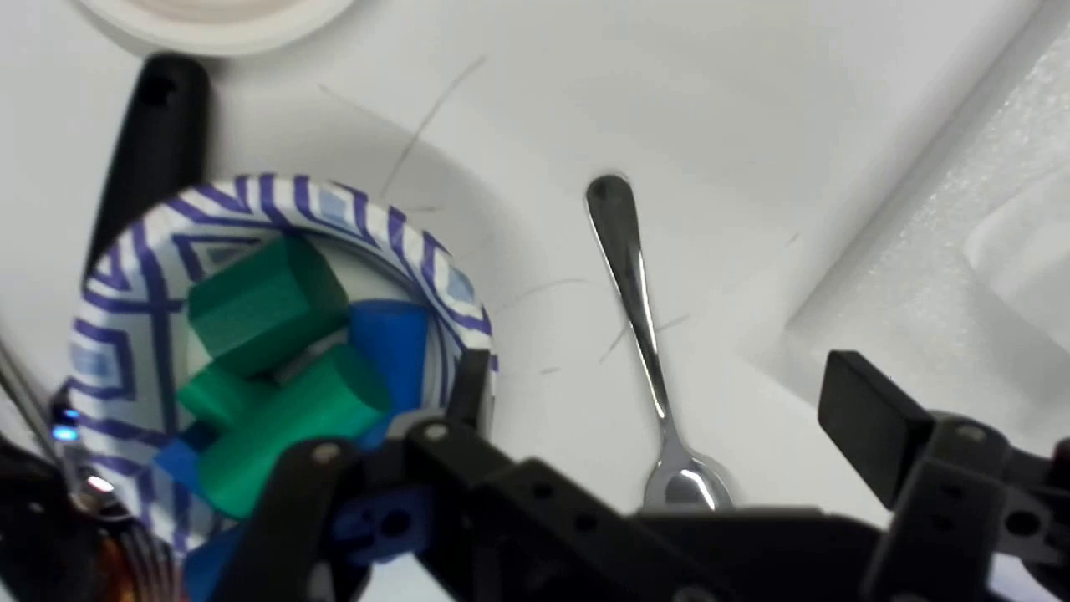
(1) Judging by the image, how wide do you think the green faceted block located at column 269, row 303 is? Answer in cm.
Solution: 5.1
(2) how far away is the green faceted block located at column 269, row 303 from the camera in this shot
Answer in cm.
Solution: 21.1
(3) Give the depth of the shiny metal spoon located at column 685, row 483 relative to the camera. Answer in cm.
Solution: 26.1
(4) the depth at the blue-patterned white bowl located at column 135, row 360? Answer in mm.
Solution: 229
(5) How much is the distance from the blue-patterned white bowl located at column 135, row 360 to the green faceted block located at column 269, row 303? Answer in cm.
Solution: 6.4
